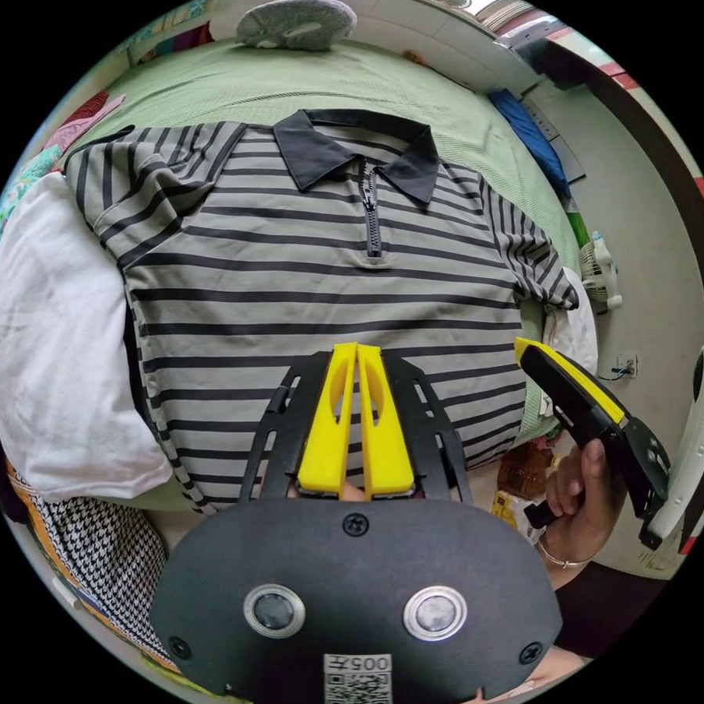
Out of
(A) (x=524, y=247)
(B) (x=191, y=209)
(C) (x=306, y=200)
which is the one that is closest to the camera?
(B) (x=191, y=209)

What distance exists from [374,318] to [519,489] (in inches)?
59.54

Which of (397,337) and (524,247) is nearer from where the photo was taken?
(397,337)

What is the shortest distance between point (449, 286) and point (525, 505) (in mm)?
1475

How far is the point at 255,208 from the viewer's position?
23.8cm

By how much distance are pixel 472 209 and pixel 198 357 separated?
20.23 inches

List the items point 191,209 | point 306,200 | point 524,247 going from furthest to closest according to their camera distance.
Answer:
1. point 524,247
2. point 306,200
3. point 191,209

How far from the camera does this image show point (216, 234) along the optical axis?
0.217 m

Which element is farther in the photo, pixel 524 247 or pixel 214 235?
pixel 524 247

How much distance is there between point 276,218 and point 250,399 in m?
0.232

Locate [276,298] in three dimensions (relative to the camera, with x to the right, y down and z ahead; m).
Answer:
(-0.090, -0.064, 0.249)

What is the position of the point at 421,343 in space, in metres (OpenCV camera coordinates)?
(0.097, -0.012, 0.294)

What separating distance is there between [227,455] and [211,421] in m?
0.047

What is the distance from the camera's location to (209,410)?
0.224 m

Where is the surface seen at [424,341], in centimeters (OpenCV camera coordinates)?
(10.2, -1.5, 29.6)

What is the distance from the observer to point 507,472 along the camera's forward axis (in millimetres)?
1058

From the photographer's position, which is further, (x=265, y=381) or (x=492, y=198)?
(x=492, y=198)

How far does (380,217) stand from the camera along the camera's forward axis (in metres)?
0.286

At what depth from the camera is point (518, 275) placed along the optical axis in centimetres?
32.6

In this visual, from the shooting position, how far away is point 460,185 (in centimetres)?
33.2

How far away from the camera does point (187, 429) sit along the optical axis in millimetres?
215

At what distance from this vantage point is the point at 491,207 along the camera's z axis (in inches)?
14.01

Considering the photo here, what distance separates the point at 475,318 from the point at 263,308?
1.019ft
